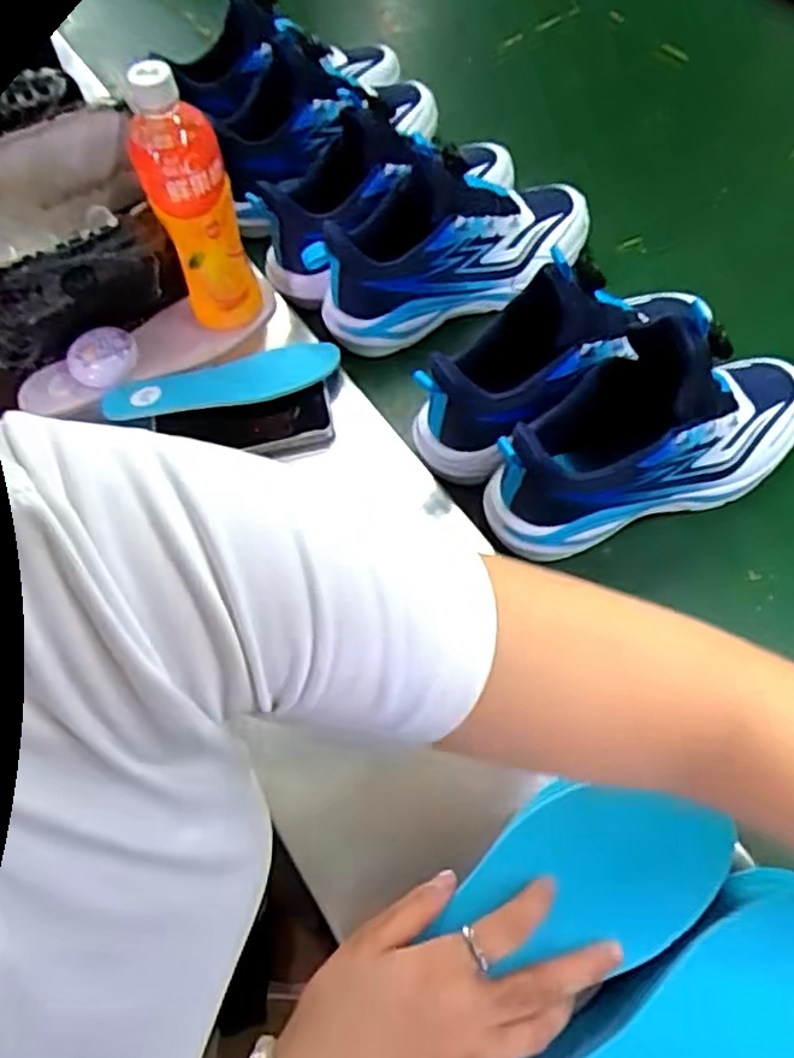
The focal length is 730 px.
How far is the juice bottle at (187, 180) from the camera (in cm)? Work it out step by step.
Edge pixels: (143, 60), (233, 331)
Actual size across the view: about 23.2 cm
Apparent size = sqrt((233 - 143)^2 + (331 - 60)^2) = 286 px
Distance = focal length * actual size / apparent size = 730 * 23.2 / 286 = 59.2 cm
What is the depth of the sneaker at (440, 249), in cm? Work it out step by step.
Edge pixels: (321, 307), (585, 196)
Actual size across the view: about 26.6 cm
Apparent size = sqrt((585 - 321)^2 + (307 - 196)^2) = 286 px
Distance = focal length * actual size / apparent size = 730 * 26.6 / 286 = 67.9 cm
